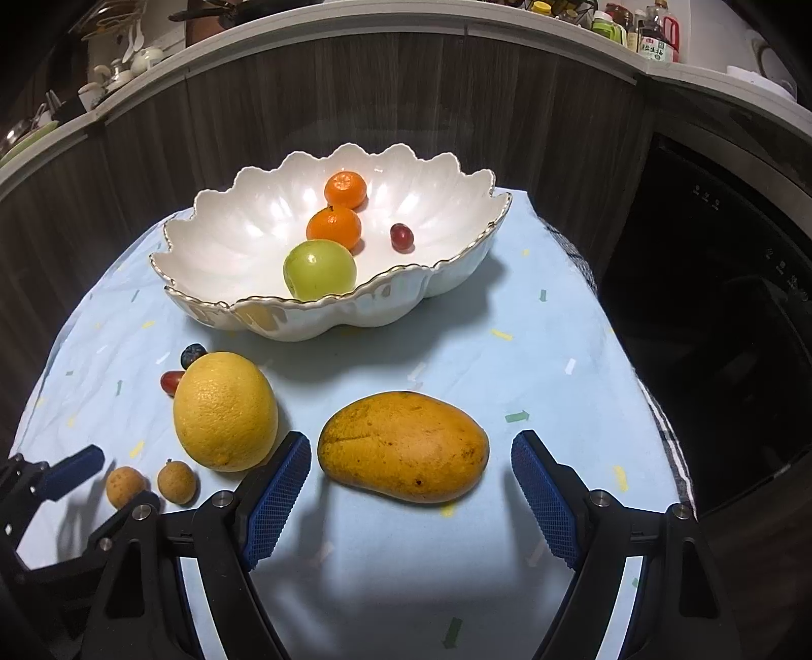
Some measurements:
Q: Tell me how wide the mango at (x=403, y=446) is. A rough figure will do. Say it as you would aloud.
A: Five centimetres
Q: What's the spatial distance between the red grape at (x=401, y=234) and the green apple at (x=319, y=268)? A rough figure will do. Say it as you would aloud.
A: Ten centimetres
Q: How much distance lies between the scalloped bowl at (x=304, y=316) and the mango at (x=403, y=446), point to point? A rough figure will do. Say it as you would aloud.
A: Seven centimetres
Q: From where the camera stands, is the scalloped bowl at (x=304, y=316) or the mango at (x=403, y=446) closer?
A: The mango
